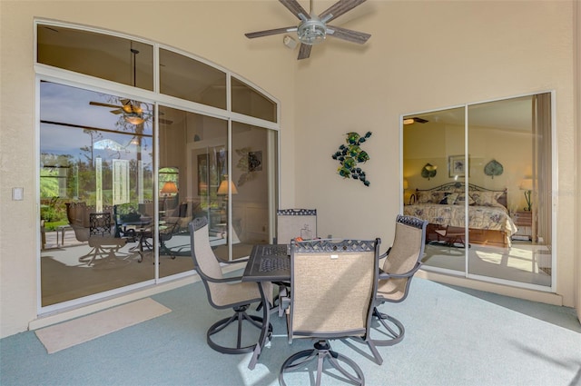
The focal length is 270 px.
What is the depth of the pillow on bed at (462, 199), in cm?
409.6
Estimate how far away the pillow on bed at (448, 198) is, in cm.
430.9
